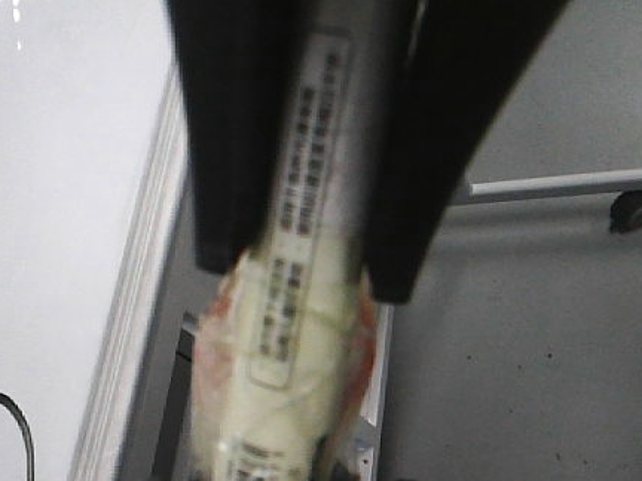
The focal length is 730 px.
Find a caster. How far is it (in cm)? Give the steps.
Location: (635, 208)
Endpoints: (636, 190), (636, 229)
Apparent span = 229 - 190 = 39 px
Real span ≈ 5.6 cm
Depth = focal length · real span / apparent span = 730 · 5.6 / 39 = 104.8 cm
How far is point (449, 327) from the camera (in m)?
1.147
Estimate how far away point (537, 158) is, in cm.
119.6
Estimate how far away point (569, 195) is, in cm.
110.1
